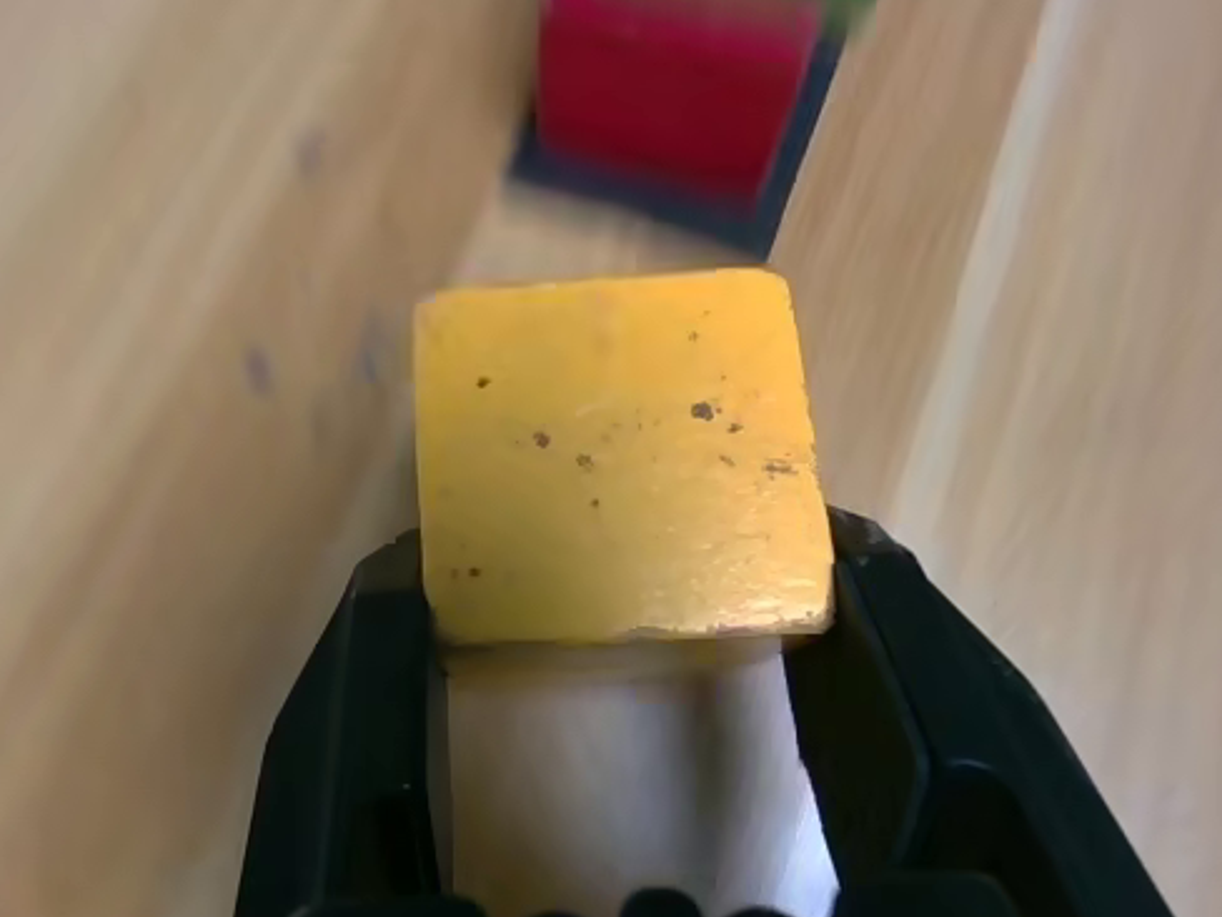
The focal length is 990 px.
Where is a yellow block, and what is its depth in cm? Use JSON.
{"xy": [617, 439], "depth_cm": 10.9}
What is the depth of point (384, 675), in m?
0.10
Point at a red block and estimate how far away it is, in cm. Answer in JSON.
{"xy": [662, 88], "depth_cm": 15.9}
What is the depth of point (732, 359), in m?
0.11
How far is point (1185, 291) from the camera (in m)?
0.17
